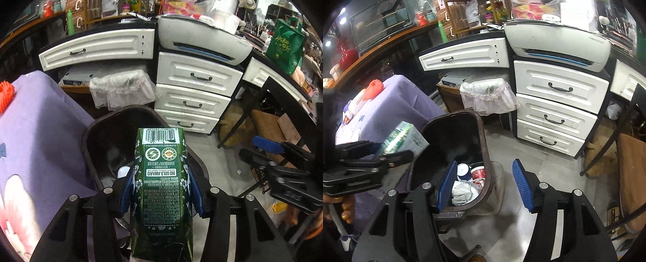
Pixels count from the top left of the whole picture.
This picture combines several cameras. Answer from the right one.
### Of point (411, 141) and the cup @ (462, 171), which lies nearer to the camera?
Point (411, 141)

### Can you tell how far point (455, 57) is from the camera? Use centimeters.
61.7cm

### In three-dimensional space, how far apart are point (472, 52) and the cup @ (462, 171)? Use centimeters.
57.5cm

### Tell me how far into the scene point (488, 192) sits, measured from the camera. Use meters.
0.212m

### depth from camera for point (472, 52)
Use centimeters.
53.6cm

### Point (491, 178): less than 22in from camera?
Yep

